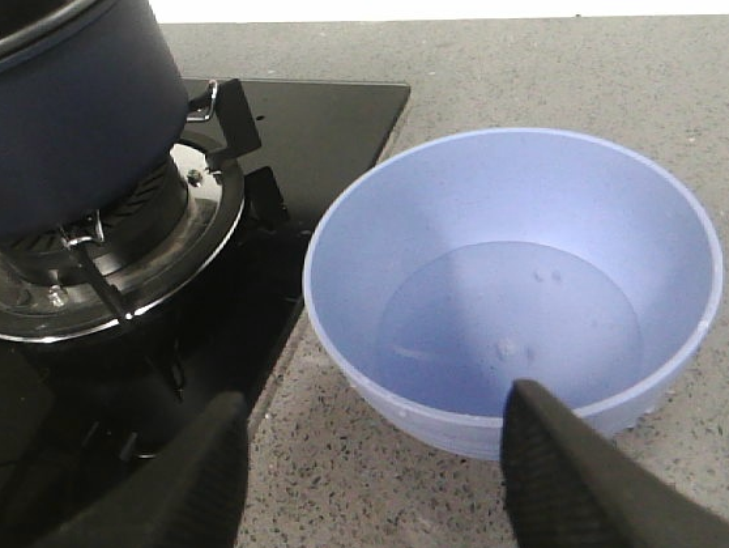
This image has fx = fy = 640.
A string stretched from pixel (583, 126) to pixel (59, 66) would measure 28.8 cm.
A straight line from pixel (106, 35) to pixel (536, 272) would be 21.6 cm long.
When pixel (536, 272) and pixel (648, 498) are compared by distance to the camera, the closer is pixel (648, 498).
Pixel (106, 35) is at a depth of 27.6 cm.
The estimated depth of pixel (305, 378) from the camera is 30.1 cm.
